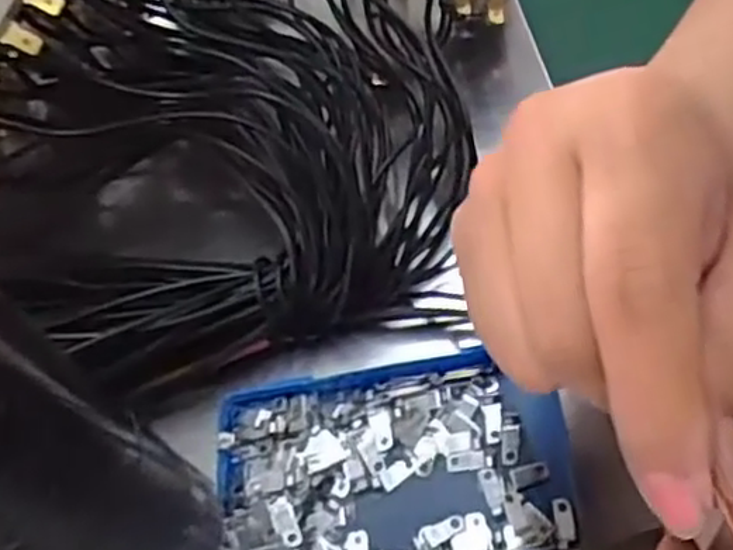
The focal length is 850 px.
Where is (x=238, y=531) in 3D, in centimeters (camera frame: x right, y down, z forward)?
(-3.7, 7.7, 29.6)

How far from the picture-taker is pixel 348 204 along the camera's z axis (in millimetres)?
305

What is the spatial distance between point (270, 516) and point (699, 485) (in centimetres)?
17.3

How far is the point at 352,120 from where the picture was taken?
1.001 feet

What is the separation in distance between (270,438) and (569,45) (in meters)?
0.587

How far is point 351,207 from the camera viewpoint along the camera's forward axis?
30.5 cm

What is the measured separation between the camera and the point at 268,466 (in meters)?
0.305

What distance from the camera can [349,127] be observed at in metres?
0.306

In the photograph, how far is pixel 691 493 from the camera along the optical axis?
0.506 feet

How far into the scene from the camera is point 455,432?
301 mm

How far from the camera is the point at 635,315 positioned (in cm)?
15.1

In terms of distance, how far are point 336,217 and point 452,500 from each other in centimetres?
10.3

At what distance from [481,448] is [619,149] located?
156 mm

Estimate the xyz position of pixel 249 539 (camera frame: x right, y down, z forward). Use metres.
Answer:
(-0.033, 0.080, 0.295)

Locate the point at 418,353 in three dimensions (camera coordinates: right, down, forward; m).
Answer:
(0.022, 0.028, 0.334)

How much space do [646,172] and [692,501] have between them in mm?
61

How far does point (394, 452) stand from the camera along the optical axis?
0.304 m
